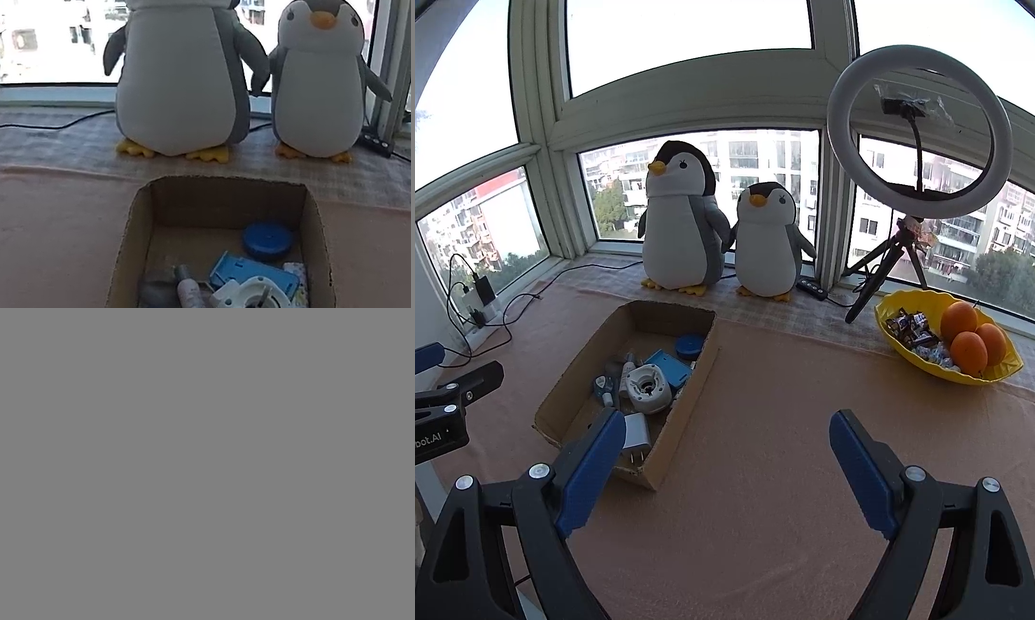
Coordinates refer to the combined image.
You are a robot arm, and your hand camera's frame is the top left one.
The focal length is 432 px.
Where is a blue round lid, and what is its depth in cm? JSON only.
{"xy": [267, 241], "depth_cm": 40.8}
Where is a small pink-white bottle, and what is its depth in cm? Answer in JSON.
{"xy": [194, 306], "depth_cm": 35.7}
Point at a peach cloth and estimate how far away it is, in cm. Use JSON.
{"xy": [0, 258], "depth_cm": 44.5}
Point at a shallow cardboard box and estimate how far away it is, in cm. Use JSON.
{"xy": [213, 201], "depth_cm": 43.5}
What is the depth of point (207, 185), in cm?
42.4
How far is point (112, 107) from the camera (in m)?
0.67
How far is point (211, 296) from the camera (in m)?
0.35
